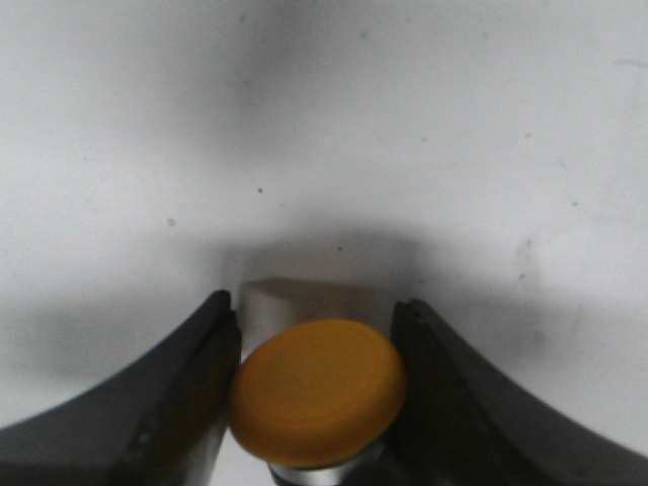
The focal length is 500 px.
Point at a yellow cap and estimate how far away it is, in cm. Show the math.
Location: (318, 392)
Edge pixels: (231, 393), (405, 393)
Size in the image = 405 - 231 = 174 px
Physical size ~ 3.5 cm
Distance from the camera = focal length * physical size / size in the image = 500 * 3.5 / 174 = 10.1 cm
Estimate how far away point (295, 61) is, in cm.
11.2
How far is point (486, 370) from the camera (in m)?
0.086
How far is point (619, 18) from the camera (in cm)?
11.7
